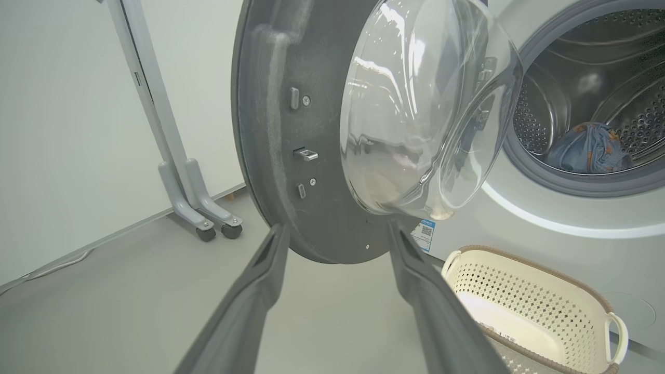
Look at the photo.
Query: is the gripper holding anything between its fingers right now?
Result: no, the two fingers are apart with nothing held between them.
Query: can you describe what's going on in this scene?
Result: a two-fingered gripper is facing a front-loading washing machine with its round door swung open and a bluish cloth inside the metal drum. a cream basket with holes in its sides sits on the floor to the right, and a grey stand on wheels is by the white wall to the left.
Query: I need the actual distance from the surface at 407,112 to the wheeled grey stand at 182,177, not the on-screen one.
Result: 84.8 centimetres
Query: What's the depth to the wheeled grey stand at 182,177?
Result: 85.3 centimetres
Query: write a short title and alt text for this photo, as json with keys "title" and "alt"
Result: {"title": "open washer and laundry basket", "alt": "a gripper in front of an open front-loading washing machine with a blue cloth in the drum and a cream basket on the floor"}
Query: What depth does the camera see the surface at 388,98 at?
Result: 23.6 centimetres
